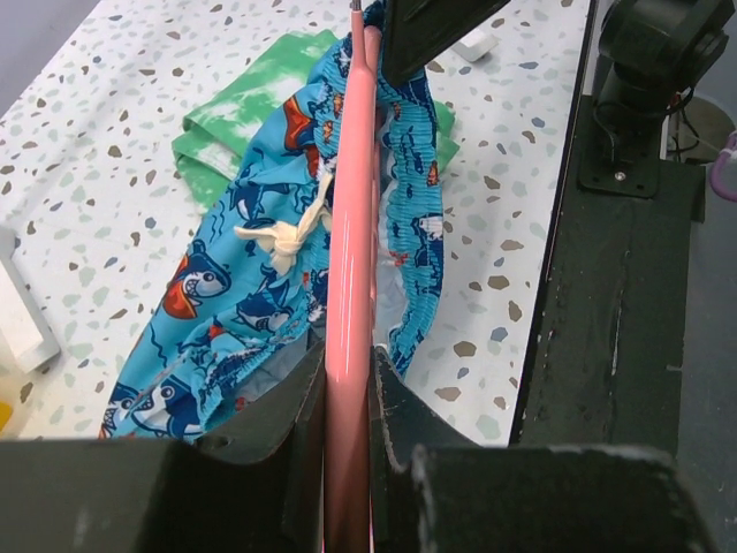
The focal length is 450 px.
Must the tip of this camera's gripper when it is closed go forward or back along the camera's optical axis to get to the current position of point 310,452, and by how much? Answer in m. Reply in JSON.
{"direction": "back", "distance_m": 0.059}

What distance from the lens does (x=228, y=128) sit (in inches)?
18.36

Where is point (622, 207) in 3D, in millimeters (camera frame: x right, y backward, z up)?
(233, -421, 68)

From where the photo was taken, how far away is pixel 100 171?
0.528 m

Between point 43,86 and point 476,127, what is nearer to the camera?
point 476,127

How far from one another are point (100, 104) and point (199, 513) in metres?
0.688

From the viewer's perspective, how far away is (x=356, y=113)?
0.152 meters

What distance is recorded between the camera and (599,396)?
353 millimetres

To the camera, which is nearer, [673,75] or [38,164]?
[673,75]

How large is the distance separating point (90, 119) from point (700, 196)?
2.297ft

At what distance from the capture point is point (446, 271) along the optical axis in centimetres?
42.0

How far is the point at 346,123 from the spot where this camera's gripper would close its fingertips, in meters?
0.077

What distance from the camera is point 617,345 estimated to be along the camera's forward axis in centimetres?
36.7

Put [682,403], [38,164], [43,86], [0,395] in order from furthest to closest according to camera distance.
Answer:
[43,86] > [38,164] > [0,395] > [682,403]

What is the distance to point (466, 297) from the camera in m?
0.407

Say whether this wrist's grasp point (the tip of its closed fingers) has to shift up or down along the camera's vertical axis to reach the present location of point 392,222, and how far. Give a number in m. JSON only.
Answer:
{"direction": "up", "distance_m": 0.062}

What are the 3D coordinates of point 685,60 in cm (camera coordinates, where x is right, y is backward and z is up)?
(24.2, -34.7, 17.2)

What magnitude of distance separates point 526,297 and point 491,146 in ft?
0.577

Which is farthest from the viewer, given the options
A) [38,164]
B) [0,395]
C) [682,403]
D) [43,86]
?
[43,86]

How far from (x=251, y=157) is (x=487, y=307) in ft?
0.769

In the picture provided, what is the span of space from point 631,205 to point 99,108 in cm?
63.9

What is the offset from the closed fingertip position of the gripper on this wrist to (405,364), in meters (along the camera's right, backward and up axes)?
(0.031, -0.186, -0.038)

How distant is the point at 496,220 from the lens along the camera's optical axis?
437 millimetres

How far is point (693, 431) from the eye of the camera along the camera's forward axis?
0.334 metres

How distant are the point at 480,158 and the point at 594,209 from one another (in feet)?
0.408

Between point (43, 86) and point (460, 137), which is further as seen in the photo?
point (43, 86)

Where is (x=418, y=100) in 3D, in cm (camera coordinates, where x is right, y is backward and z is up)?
(2.5, -26.3, 10.5)
